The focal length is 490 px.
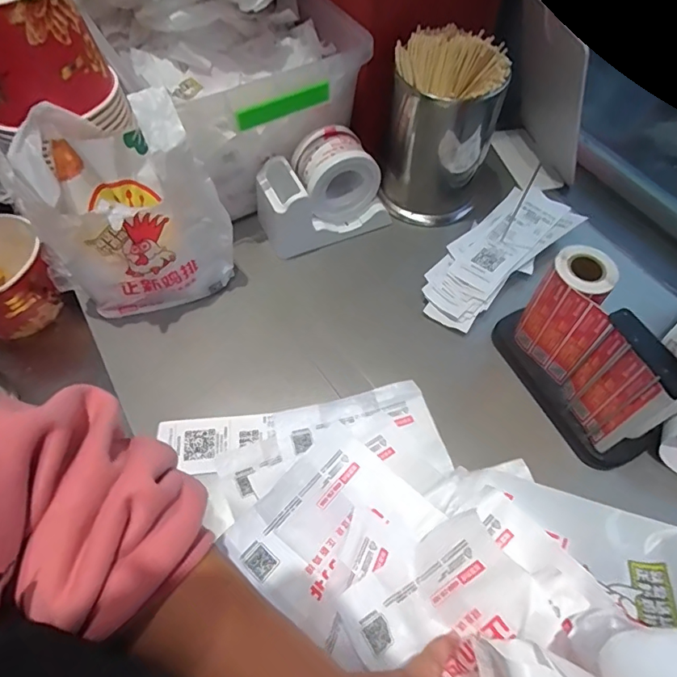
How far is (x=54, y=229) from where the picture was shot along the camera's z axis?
17.71 inches

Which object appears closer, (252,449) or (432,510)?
(432,510)

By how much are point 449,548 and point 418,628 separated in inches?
2.23

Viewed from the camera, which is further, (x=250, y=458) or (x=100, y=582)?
(x=250, y=458)

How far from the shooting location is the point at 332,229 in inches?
23.43

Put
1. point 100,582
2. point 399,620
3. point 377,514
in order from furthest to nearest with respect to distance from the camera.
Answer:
point 377,514 > point 399,620 > point 100,582

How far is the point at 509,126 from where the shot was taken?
29.11 inches

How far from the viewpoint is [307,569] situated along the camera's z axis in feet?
1.16

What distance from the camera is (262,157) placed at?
1.851ft

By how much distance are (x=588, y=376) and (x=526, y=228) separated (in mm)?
224

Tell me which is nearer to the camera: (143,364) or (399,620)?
(399,620)

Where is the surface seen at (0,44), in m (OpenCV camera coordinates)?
(-0.268, -0.233, 0.390)

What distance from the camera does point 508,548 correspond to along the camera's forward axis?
1.182ft

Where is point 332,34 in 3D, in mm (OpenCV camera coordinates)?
(-7, -354, 573)

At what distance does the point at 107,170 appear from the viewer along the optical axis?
0.45 m

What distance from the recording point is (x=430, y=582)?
35.2 cm

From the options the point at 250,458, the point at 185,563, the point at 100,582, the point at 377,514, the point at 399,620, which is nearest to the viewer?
the point at 100,582

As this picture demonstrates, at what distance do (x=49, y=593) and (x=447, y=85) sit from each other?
586 mm

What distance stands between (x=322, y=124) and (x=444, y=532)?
0.45 metres

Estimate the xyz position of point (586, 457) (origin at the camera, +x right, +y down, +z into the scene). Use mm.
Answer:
(238, 114, 472)

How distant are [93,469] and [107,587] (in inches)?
2.05

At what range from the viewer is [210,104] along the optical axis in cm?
47.7

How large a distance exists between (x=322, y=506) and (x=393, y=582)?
3.01 inches
